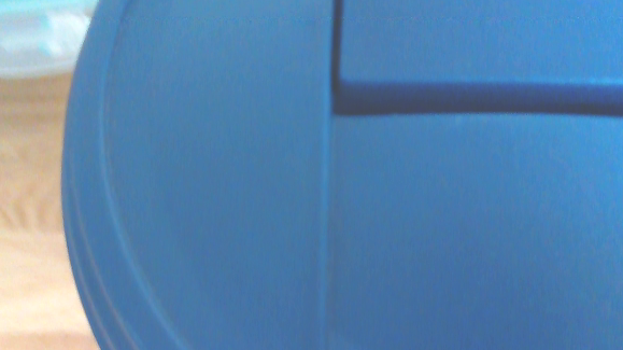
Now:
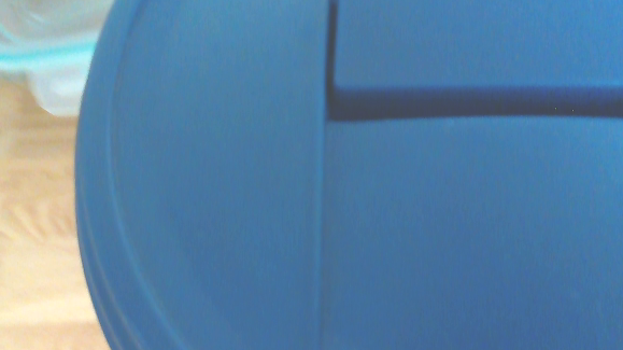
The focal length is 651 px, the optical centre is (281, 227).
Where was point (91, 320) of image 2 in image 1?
[43, 330]
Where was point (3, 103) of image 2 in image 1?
out of view
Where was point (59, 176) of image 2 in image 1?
[13, 156]
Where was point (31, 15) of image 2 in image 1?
out of view
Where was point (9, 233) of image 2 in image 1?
out of view
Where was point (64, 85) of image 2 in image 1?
[14, 39]
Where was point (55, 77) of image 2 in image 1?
[3, 28]
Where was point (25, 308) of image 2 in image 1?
out of view
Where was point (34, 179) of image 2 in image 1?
out of view
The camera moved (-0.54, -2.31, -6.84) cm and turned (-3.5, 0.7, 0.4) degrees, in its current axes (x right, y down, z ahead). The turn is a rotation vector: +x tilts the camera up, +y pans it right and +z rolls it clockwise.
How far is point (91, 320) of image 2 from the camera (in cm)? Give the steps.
Match in image 1: (43, 330)
Lens distortion: small
Without the rotation = (43, 330) rotated by (3.5, -0.7, -0.4) degrees = (36, 292)
Disparity in x = 36 - 91 = -55 px
Pixels from centre = 36 - 281 = -245 px
Depth = (focal length * move right - pixels from centre * move ahead) / disparity = (651 * (-0.54) - (-245) * (-6.84)) / (-55) = (-351.54 - 1675.8) / (-55) = -2027.34 / (-55) = 36.9 cm
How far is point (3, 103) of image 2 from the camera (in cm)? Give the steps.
Match in image 1: out of view, so can't triangulate
Estimated depth ~ 40.3 cm
